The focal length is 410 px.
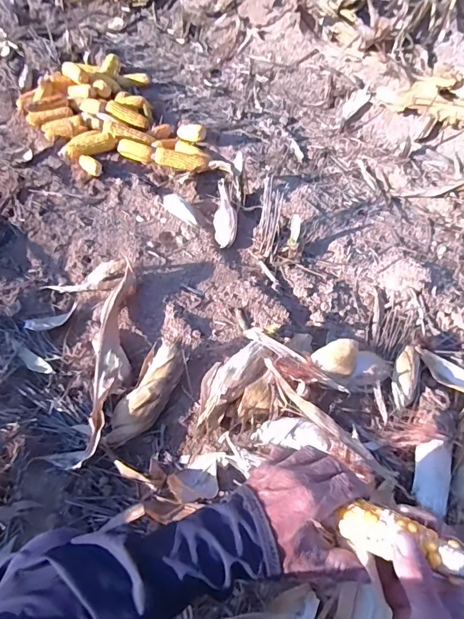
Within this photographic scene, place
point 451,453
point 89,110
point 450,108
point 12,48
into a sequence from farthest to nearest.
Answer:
point 12,48, point 89,110, point 450,108, point 451,453

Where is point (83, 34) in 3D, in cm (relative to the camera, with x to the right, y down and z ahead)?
(-70.2, -129.8, 193.0)

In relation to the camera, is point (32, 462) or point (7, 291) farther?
point (7, 291)

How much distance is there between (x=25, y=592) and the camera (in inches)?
12.63

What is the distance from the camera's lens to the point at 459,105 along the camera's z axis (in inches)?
52.59

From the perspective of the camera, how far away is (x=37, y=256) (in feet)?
3.955

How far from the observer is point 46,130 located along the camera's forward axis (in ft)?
4.695

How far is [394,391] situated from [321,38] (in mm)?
1541

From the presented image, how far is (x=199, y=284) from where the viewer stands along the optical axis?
107.3 cm

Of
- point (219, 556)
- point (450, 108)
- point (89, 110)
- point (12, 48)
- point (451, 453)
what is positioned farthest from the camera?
point (12, 48)

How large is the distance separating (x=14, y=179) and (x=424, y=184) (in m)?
1.319

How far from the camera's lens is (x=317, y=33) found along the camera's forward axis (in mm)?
1692

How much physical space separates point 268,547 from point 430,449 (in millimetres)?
536

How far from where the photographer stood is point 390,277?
109.1 cm

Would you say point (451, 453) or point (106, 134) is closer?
point (451, 453)

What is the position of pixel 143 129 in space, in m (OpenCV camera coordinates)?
(-0.319, -0.653, 1.481)

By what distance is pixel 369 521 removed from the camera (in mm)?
351

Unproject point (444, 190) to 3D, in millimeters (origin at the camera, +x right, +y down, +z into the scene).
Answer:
(667, -374, 1285)

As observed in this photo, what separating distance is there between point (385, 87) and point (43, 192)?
128.4cm

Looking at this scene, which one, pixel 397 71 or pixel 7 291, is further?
pixel 397 71

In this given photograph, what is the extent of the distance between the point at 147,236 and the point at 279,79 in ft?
3.457

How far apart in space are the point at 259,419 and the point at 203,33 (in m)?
1.989

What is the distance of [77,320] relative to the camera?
1.062 m
